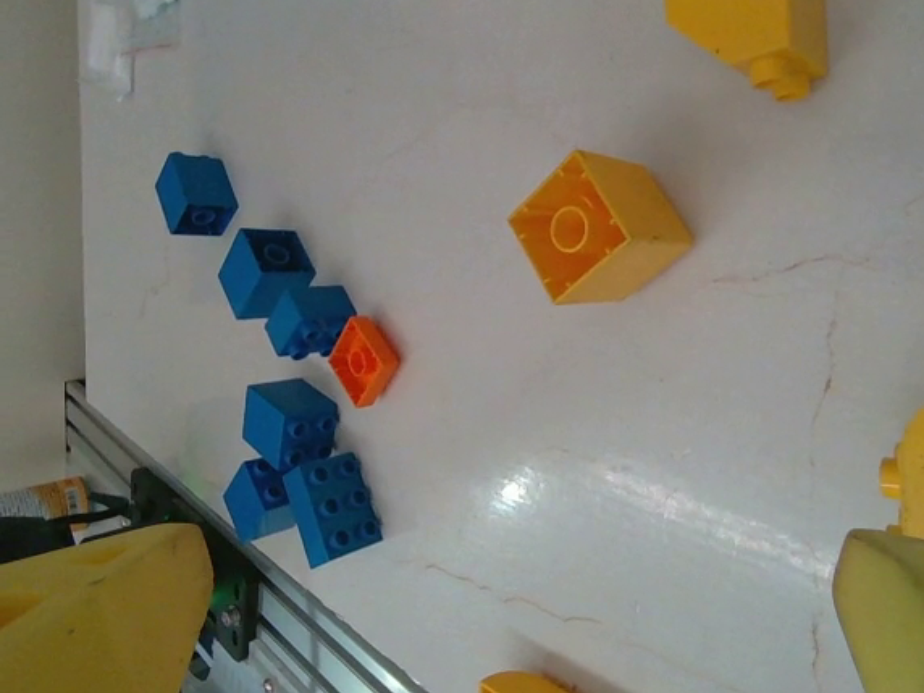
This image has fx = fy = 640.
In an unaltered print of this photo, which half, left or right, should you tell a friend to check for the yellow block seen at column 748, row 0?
Right.

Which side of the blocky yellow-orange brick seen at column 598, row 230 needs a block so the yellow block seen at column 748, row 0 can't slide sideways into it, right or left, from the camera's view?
Right.

